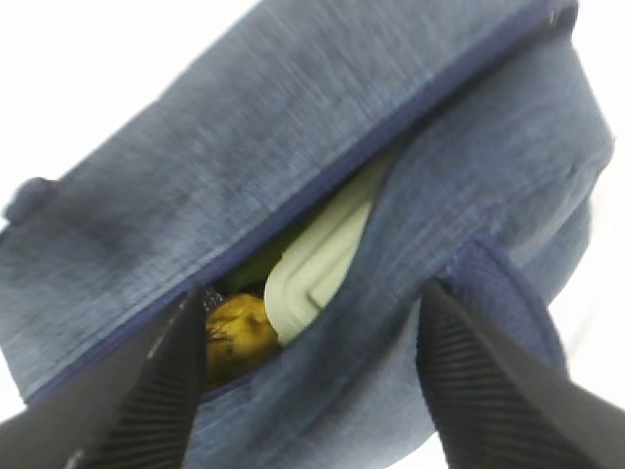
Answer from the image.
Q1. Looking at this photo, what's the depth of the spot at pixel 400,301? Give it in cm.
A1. 12.3 cm

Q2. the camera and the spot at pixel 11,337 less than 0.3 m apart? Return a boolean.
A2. True

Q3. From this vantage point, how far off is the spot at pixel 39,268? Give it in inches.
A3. 6.4 in

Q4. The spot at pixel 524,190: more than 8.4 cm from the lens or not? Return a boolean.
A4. True

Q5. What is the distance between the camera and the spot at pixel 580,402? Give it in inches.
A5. 2.9 in

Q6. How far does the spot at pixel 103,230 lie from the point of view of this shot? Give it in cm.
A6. 15.5 cm

